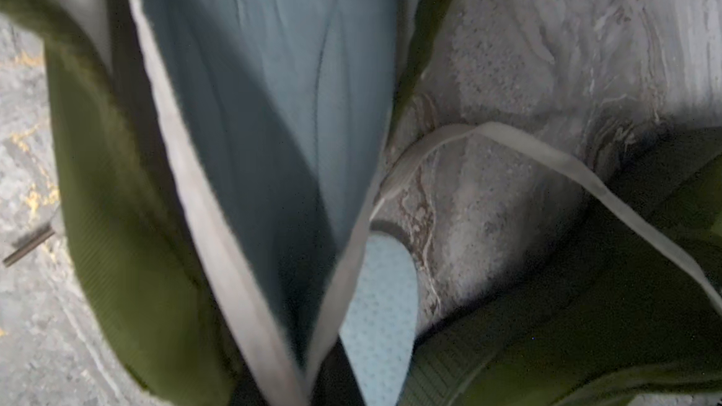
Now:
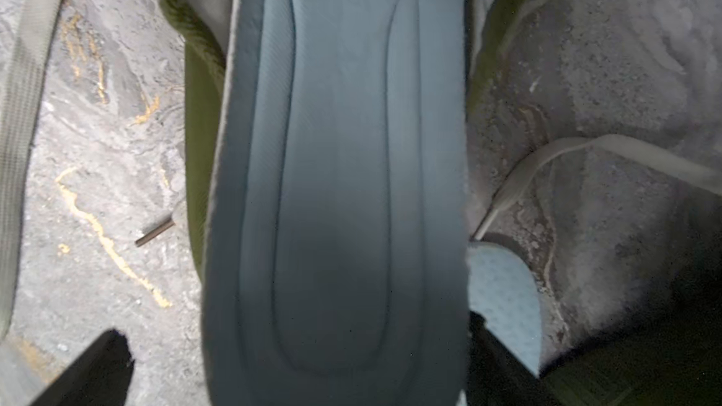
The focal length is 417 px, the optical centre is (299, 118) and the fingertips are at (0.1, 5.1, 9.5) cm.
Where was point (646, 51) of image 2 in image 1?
[526, 40]
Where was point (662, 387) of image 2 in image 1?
[514, 353]
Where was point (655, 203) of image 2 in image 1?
[519, 183]
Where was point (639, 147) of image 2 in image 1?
[512, 134]
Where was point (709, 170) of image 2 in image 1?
[565, 155]
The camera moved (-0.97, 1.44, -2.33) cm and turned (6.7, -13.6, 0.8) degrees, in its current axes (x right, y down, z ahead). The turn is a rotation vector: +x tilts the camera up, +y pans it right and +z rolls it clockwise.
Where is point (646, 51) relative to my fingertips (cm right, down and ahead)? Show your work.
In image 1: (526, 40)
Lens distortion: small
Without the rotation = (526, 40) rotated by (-6.7, 13.6, -0.8) degrees = (670, 76)
Disparity in y = 76 - 51 = 25 px
Pixels from centre = 76 - 118 = -42 px
Depth = (focal length * move down - pixels from centre * move ahead) / disparity = (417 * 1.44 - (-42) * (-2.33)) / 25 = (600.48 - 97.86) / 25 = 502.62 / 25 = 20.1 cm
Right of the camera ~ 16.8 cm
Down from the camera ~ -3.0 cm
From the fingertips = (right, down, depth) - fingertips = (16.8, -3.0, 20.1) - (0.1, 5.1, 9.5) = (16.7, -8.1, 10.6) cm
Between the fingers? no
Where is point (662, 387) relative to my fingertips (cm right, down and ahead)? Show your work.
In image 1: (514, 353)
Lens distortion: small
Without the rotation = (514, 353) rotated by (-6.7, 13.6, -0.8) degrees = (693, 471)
Disparity in y = 471 - 387 = 84 px
Pixels from centre = 471 - 118 = 353 px
Depth = (focal length * move down - pixels from centre * move ahead) / disparity = (417 * 1.44 - 353 * (-2.33)) / 84 = (600.48 - (-822.49)) / 84 = 1422.97 / 84 = 16.9 cm
Right of the camera ~ 14.8 cm
Down from the camera ~ 10.2 cm
From the fingertips = (right, down, depth) - fingertips = (14.8, 10.2, 16.9) - (0.1, 5.1, 9.5) = (14.7, 5.1, 7.4) cm
Between the fingers? no
